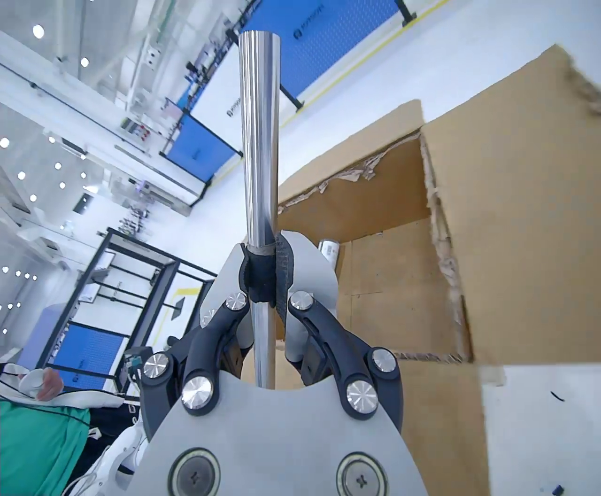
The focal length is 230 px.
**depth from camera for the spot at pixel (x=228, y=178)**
3.94 m or so.

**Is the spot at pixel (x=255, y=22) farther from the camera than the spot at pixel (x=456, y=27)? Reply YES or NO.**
YES

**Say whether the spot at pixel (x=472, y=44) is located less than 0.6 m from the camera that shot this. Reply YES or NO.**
NO

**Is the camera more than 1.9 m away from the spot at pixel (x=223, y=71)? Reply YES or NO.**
YES

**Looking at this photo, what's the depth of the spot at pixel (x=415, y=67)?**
The camera is 1.53 m from the spot at pixel (x=415, y=67).

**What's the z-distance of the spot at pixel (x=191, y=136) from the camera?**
It's 3.76 m away.

